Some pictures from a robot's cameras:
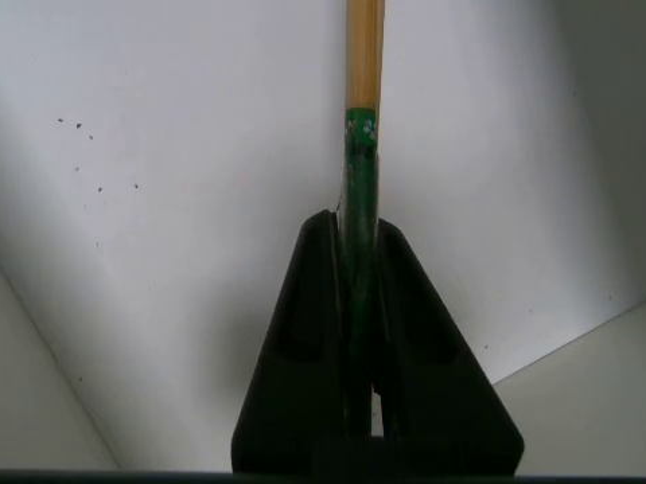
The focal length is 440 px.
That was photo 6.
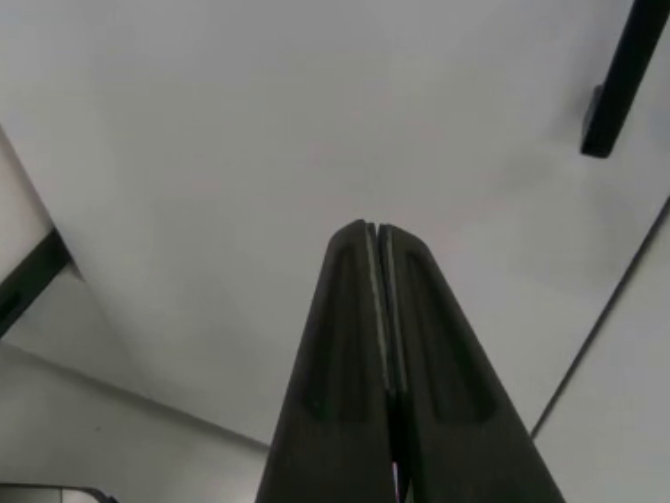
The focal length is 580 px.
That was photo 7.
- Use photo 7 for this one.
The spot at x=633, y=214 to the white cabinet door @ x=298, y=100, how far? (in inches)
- 6.5 in
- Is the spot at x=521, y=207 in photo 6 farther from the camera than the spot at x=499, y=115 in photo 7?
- no
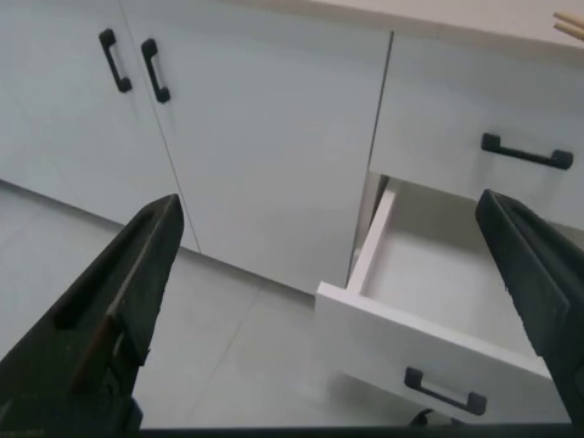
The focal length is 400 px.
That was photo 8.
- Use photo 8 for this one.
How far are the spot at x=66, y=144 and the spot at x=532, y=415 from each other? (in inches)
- 39.2 in
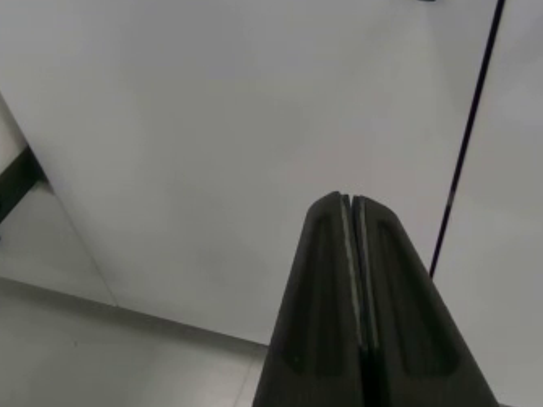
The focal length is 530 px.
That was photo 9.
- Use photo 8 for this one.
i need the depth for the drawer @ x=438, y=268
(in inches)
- 28.2 in
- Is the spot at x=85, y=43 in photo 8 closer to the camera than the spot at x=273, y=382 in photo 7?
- no
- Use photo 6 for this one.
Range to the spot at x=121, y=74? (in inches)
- 7.0 in
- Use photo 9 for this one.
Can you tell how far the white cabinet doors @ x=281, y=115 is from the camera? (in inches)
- 16.0 in
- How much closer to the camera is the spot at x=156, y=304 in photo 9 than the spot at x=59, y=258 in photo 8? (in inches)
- 16.9 in
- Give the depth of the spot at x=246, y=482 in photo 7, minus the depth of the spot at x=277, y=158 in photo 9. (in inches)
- 10.6 in
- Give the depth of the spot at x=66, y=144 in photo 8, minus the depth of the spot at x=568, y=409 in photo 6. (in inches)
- 28.5 in
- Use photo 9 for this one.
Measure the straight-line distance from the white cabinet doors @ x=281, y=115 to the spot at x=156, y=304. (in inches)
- 16.1 in
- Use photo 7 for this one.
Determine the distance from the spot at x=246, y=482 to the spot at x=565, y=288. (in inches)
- 20.9 in
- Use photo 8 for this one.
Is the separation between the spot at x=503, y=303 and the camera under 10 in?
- no
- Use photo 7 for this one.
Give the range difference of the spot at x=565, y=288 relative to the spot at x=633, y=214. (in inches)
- 2.0 in
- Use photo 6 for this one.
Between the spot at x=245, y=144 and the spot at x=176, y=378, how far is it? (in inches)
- 4.1 in
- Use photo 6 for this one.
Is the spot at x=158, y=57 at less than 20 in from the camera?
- yes
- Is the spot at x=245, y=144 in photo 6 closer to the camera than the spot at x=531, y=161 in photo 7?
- yes
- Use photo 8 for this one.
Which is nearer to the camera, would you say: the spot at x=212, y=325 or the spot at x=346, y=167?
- the spot at x=346, y=167
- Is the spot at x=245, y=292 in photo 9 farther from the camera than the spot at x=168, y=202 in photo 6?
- yes
